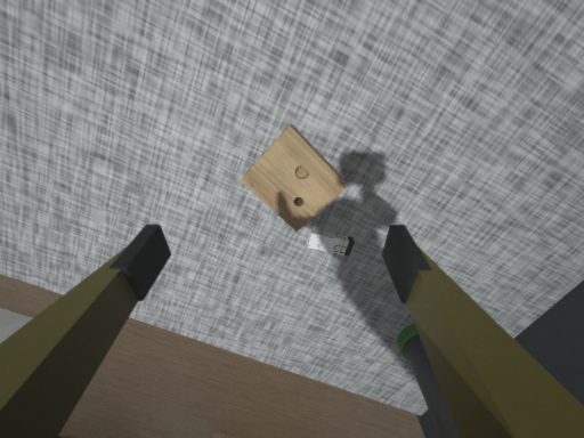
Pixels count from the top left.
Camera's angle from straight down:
24°
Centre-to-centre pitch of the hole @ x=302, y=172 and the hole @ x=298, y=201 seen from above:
0.04m
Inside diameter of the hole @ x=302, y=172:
0.02m
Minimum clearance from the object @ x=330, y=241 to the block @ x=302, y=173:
0.03m
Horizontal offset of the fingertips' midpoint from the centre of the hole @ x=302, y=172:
0.02m
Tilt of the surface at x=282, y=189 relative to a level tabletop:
0°
